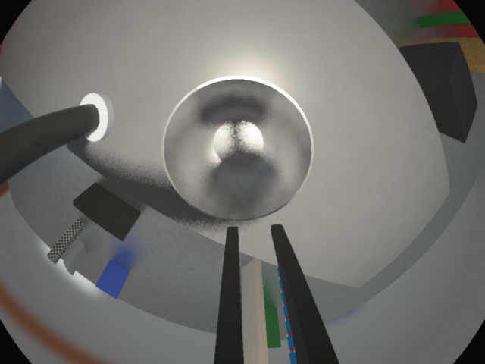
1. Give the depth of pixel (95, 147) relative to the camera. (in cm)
25.1
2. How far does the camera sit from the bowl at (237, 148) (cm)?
25.5
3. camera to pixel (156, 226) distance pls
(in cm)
142.7
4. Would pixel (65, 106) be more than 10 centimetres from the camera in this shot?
Yes.
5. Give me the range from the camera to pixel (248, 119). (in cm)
23.4
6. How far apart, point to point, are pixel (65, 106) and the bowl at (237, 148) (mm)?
390
